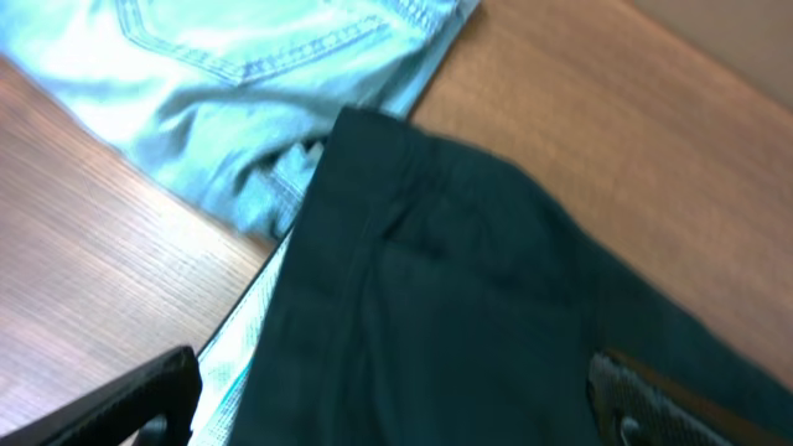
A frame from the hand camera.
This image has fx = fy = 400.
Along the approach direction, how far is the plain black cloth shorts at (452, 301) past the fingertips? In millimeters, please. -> 122
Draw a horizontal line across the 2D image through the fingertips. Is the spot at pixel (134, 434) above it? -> no
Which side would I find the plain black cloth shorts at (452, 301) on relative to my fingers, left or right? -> right
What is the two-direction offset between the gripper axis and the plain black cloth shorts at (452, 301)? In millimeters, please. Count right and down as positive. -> 34, 73
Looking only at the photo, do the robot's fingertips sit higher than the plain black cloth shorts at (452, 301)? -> no
